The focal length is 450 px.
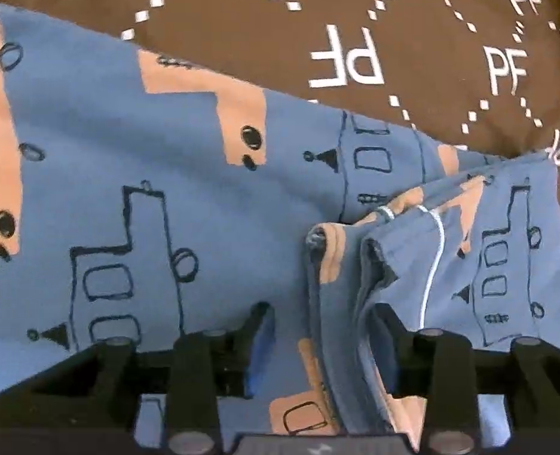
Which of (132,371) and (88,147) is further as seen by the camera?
(88,147)

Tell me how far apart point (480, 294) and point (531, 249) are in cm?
3.9

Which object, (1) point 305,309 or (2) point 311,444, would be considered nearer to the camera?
(2) point 311,444

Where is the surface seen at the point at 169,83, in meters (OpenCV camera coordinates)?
(-0.038, -0.048, 0.140)

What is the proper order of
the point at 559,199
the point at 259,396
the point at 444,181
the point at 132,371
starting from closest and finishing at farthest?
the point at 132,371 < the point at 259,396 < the point at 444,181 < the point at 559,199

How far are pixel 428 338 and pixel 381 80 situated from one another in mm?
116

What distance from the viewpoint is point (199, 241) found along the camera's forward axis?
0.147 m

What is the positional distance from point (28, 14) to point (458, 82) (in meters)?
0.188

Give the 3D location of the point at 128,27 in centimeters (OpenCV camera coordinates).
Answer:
(-5.8, -7.3, 14.6)

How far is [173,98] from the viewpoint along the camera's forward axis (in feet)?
0.462

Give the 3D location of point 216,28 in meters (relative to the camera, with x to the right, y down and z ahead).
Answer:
(-0.025, -0.073, 0.152)

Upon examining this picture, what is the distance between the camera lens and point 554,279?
7.87 inches

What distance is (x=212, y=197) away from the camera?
0.487 ft

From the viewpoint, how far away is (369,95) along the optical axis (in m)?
0.170

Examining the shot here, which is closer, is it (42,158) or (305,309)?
(42,158)

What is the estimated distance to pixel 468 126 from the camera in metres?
0.200

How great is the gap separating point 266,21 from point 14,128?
0.100m

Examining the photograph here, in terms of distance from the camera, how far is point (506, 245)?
0.631 feet

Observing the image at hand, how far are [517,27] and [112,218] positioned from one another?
232 millimetres

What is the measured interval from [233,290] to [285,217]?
32mm

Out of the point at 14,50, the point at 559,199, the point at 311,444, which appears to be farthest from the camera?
the point at 559,199

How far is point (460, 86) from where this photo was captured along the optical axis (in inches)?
7.60

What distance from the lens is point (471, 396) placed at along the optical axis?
6.9 centimetres
